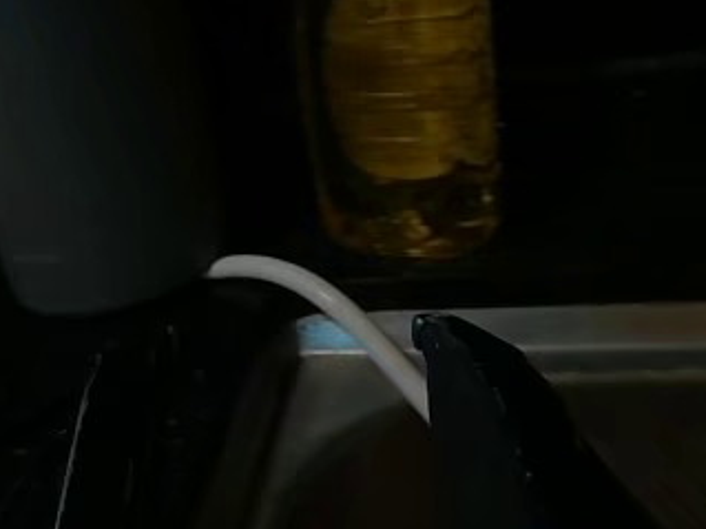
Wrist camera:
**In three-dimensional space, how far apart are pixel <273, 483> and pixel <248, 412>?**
2.8 centimetres

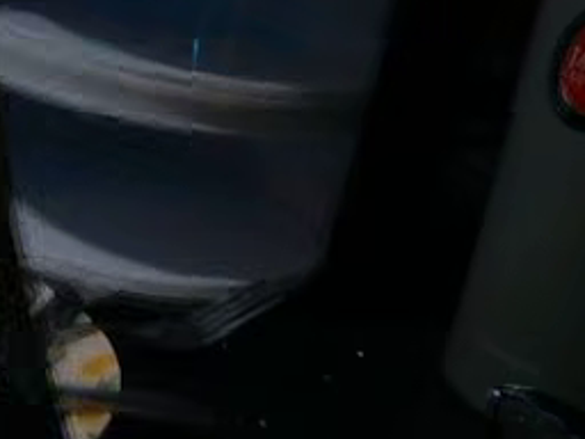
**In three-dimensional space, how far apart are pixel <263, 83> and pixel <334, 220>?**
13.7 centimetres

